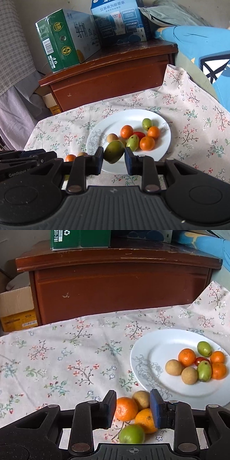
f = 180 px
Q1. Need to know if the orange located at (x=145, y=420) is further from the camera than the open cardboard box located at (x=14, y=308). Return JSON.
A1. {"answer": false}

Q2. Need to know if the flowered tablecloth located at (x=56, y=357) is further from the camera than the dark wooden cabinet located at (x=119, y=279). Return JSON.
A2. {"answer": false}

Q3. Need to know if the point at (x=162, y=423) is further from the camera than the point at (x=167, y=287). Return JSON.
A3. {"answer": false}

